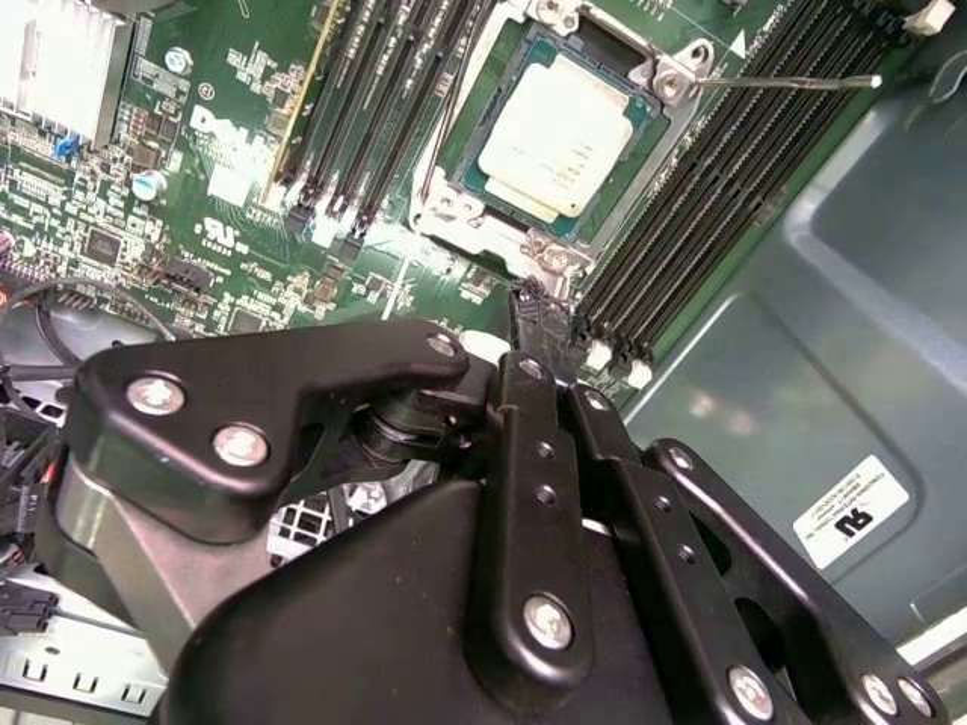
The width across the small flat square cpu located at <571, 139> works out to 4 centimeters.
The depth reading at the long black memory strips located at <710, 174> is 21 centimeters.
